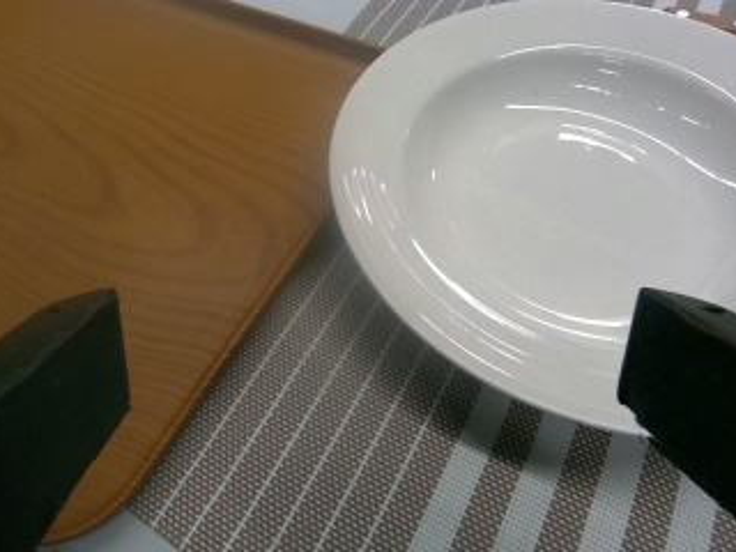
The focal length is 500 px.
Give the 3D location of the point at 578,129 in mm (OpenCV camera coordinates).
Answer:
(98, -69, 243)

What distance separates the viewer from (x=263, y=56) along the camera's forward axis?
283 mm

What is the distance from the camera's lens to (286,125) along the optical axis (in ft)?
0.838

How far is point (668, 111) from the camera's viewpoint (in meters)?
0.239

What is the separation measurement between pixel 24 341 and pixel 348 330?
140 mm

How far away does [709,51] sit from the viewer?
236mm

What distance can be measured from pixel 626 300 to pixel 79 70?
305 mm

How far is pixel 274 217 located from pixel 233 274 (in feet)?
0.112

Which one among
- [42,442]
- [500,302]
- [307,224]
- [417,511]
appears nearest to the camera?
[42,442]

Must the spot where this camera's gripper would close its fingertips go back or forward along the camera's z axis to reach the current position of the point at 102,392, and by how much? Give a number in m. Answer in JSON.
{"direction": "back", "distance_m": 0.036}

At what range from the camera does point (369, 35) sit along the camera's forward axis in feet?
0.980

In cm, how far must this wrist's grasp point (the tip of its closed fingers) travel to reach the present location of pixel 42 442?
6.7

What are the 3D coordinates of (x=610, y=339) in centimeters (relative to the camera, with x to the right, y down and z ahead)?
(9.0, 2.4, 19.5)

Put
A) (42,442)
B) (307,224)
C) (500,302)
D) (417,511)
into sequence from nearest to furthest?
(42,442) → (417,511) → (500,302) → (307,224)

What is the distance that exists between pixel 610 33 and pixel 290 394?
0.222m

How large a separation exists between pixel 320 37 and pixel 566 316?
0.658 ft

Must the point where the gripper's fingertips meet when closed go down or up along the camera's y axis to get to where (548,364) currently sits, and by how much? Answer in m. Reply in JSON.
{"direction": "down", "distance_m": 0.022}

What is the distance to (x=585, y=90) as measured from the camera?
247 mm

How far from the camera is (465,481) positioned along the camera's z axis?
6.84 inches

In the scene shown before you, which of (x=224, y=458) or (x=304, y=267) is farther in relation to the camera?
(x=304, y=267)

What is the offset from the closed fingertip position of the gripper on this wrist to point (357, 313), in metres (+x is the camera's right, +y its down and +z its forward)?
(-0.004, 0.009, 0.092)

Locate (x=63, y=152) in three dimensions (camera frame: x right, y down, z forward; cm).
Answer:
(-15.6, -6.3, 24.2)

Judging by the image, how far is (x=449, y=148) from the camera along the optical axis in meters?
0.233

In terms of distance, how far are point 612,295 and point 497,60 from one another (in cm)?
11.9

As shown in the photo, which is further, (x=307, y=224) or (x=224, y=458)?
(x=307, y=224)

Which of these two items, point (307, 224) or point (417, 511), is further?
point (307, 224)

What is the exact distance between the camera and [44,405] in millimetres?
63
